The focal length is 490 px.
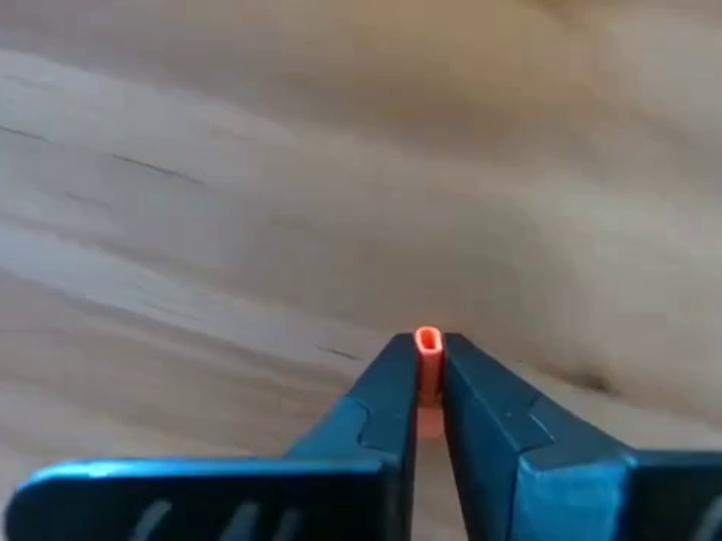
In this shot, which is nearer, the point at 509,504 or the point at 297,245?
the point at 509,504

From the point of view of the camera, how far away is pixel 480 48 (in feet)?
0.393

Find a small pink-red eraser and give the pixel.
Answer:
(429, 344)

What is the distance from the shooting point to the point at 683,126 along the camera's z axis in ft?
0.367

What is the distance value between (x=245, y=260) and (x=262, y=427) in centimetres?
4.4

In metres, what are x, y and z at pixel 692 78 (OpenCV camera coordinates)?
(0.079, -0.046, 0.112)

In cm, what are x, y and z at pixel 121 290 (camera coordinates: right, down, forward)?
(-6.5, 0.5, 13.5)

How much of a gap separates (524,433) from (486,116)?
83 millimetres

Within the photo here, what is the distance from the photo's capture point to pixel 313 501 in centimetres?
3.6

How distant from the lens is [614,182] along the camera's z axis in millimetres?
114

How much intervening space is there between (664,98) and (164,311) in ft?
0.450

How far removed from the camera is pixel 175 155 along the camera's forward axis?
0.435 feet

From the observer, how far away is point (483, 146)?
0.120m

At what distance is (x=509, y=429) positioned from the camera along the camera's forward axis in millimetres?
63

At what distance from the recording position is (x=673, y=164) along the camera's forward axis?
0.368 ft

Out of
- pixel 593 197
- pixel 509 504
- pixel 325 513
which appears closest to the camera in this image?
pixel 325 513

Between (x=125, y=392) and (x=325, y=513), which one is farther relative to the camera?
(x=125, y=392)

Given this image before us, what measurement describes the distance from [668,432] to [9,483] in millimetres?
174
